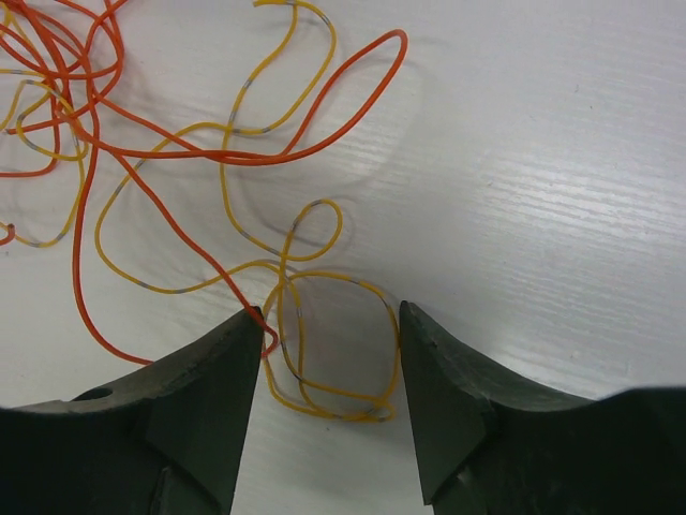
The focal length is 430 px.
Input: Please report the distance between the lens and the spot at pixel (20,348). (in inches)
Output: 7.4 in
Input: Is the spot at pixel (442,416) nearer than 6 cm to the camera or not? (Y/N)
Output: N
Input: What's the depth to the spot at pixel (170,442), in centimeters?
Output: 7.3 cm
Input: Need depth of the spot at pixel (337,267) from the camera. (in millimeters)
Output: 155 mm
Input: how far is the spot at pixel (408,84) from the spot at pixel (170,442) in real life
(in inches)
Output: 5.0 in
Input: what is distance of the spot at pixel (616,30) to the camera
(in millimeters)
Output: 130 mm
